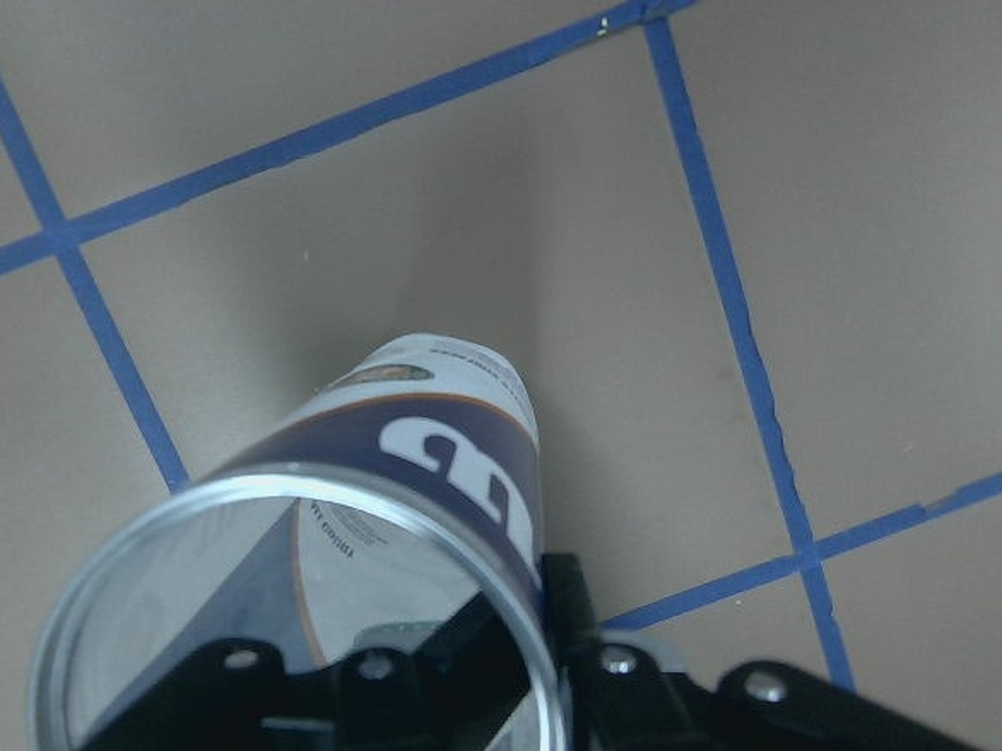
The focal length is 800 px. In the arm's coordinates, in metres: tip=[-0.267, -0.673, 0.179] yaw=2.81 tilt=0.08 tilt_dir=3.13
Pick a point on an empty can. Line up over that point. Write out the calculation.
Empty can: at (428, 464)
Spot straight below the gripper: (531, 601)
Gap right in the image ≈ -0.020 m
Gap up in the image ≈ 0.030 m
Image right, in the arm's axes = (cos(yaw), sin(yaw)) = (cos(2.81), sin(2.81)) = (-0.946, 0.326)
Image up, in the arm's axes = (-sin(yaw), cos(yaw)) = (-0.326, -0.946)
Move = gap right × image right + gap up × image up = -0.020 × (-0.946, 0.326) + 0.030 × (-0.326, -0.946) = (0.009, -0.035) m
New position = tip + move = (-0.267, -0.673) + (0.009, -0.035) = (-0.258, -0.708) m
Distance to move = √(0.009² + (-0.035)²) = 0.036 m
Lined up before the move (within 0.02 m)? 0.036 ≥ 0.02, so no
